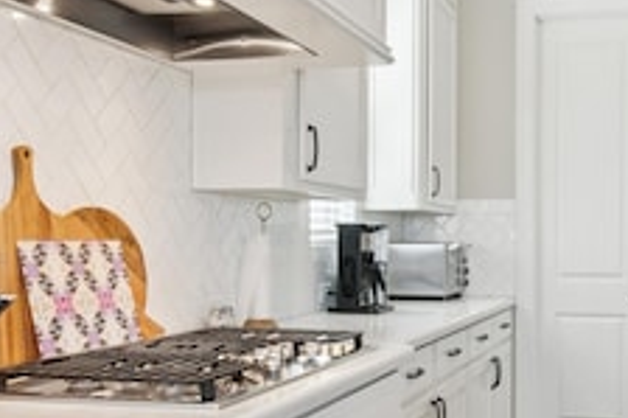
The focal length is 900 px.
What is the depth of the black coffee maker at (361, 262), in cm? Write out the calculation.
Edge pixels: (361, 222), (361, 313)
Physical span ≈ 36.5 cm
Span in pixels = 313 − 222 = 91 px
Distance from the camera = focal length × physical span ÷ span in pixels = 900 × 36.5 ÷ 91 = 361.0 cm
